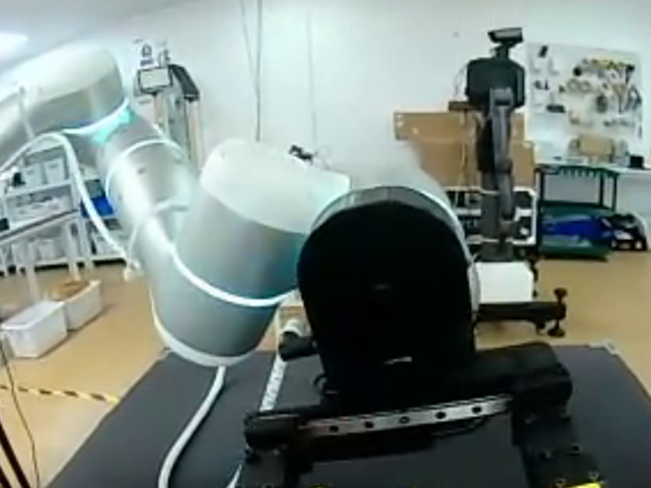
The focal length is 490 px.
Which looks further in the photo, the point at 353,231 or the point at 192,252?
the point at 192,252

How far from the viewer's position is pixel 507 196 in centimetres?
235.1

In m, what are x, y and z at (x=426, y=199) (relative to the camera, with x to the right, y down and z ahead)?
(0.041, -0.019, 0.195)

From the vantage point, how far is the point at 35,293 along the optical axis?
3.204 metres

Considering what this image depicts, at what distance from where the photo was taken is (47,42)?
4388mm

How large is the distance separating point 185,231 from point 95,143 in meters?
0.279

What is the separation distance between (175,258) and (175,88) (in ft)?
13.800

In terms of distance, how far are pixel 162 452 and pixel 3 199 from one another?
3.669 meters

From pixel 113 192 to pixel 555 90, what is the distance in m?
4.356

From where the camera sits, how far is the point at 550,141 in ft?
13.286

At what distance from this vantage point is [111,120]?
0.547m

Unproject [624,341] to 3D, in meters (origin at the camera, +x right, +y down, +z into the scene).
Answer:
(1.516, 0.458, 2.100)

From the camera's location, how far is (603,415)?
453 millimetres

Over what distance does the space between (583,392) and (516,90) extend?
6.859ft

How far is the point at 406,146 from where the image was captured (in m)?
4.173

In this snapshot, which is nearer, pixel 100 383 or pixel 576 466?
pixel 576 466

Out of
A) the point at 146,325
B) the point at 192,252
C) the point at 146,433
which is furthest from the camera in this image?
the point at 146,325

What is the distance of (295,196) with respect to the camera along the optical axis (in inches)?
13.20

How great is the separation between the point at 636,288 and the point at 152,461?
3257mm

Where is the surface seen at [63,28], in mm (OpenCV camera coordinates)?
(-2742, -2320, 4176)

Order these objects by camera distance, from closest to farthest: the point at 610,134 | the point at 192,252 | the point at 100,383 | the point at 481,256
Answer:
the point at 192,252, the point at 100,383, the point at 481,256, the point at 610,134

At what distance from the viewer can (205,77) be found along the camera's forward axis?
14.152ft

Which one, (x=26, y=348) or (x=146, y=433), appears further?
(x=26, y=348)
